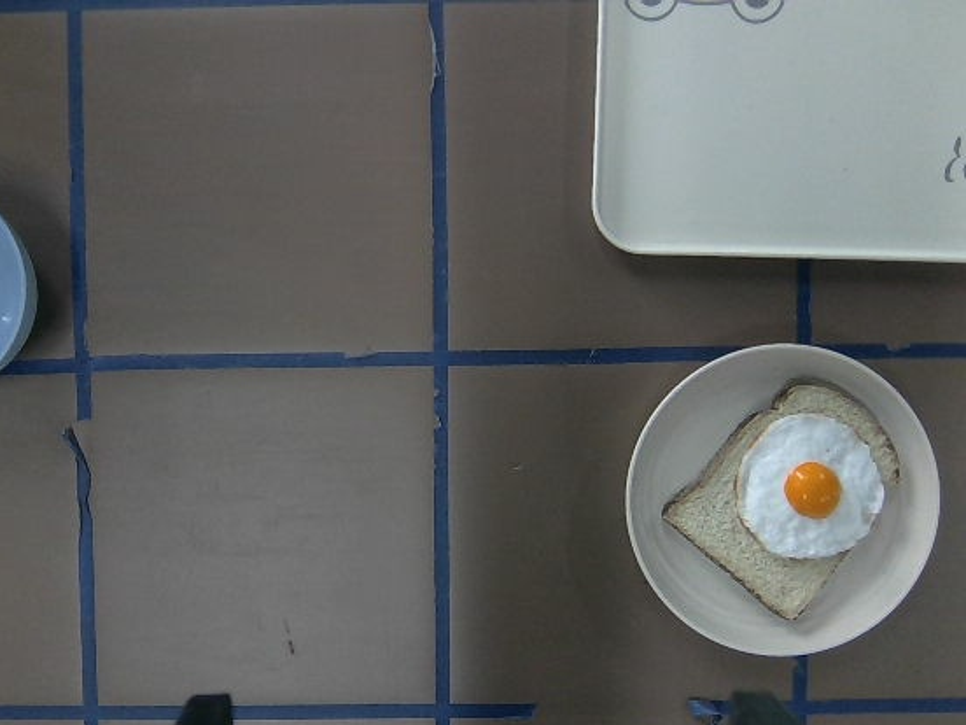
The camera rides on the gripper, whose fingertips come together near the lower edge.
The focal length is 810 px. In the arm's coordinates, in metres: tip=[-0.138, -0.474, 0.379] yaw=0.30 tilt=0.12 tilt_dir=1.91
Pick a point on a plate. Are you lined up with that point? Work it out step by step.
Plate: pixel (739, 384)
Where the gripper would land: (438, 514)
Gap right in the image: about 0.197 m
Gap up in the image: about 0.081 m
Image right, in the arm's axes = (cos(yaw), sin(yaw)) = (cos(0.30), sin(0.30)) = (0.955, 0.296)
Image up, in the arm's axes = (-sin(yaw), cos(yaw)) = (-0.296, 0.955)
Move = gap right * image right + gap up * image up = 0.197 * (0.955, 0.296) + 0.081 * (-0.296, 0.955) = (0.164, 0.136) m
New position = tip + move = (-0.138, -0.474) + (0.164, 0.136) = (0.026, -0.338) m
Length of the move = sqrt(0.164^2 + 0.136^2) = 0.213 m
Lined up (within 0.02 m)? 0.213 >= 0.02, so no
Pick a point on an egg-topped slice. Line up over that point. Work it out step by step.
Egg-topped slice: pixel (809, 480)
Where the gripper would land: (438, 514)
Gap right in the image: about 0.231 m
Gap up in the image: about 0.020 m
Image right, in the arm's axes = (cos(yaw), sin(yaw)) = (cos(0.30), sin(0.30)) = (0.955, 0.296)
Image up, in the arm's axes = (-sin(yaw), cos(yaw)) = (-0.296, 0.955)
Move = gap right * image right + gap up * image up = 0.231 * (0.955, 0.296) + 0.020 * (-0.296, 0.955) = (0.215, 0.087) m
New position = tip + move = (-0.138, -0.474) + (0.215, 0.087) = (0.077, -0.387) m
Length of the move = sqrt(0.215^2 + 0.087^2) = 0.232 m
Lined up before moving (within 0.02 m)? 0.232 >= 0.02, so no
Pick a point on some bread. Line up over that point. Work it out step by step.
Bread: pixel (784, 585)
Where the gripper would land: (438, 514)
Gap right in the image: about 0.220 m
Gap up in the image: about -0.048 m
Image right, in the arm's axes = (cos(yaw), sin(yaw)) = (cos(0.30), sin(0.30)) = (0.955, 0.296)
Image up, in the arm's axes = (-sin(yaw), cos(yaw)) = (-0.296, 0.955)
Move = gap right * image right + gap up * image up = 0.220 * (0.955, 0.296) + (-0.048) * (-0.296, 0.955) = (0.224, 0.019) m
New position = tip + move = (-0.138, -0.474) + (0.224, 0.019) = (0.086, -0.455) m
Length of the move = sqrt(0.224^2 + 0.019^2) = 0.225 m
Lined up before moving (within 0.02 m)? 0.225 >= 0.02, so no
